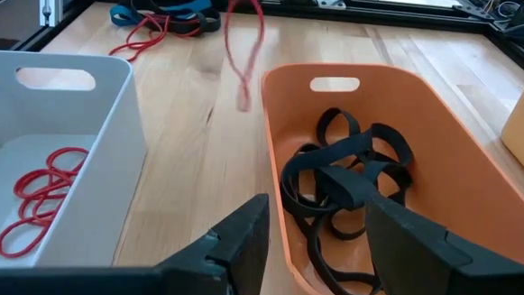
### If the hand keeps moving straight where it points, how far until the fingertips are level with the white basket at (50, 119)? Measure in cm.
16.0 centimetres

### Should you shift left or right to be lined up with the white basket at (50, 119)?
left

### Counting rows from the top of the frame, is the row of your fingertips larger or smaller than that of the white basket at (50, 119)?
larger

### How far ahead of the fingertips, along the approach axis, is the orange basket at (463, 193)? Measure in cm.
9.3 centimetres

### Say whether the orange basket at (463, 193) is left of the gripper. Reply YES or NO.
NO

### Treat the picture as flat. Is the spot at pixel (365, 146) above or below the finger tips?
above

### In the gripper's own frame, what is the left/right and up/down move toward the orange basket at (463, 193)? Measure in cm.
11.8 centimetres to the right / 4.1 centimetres down

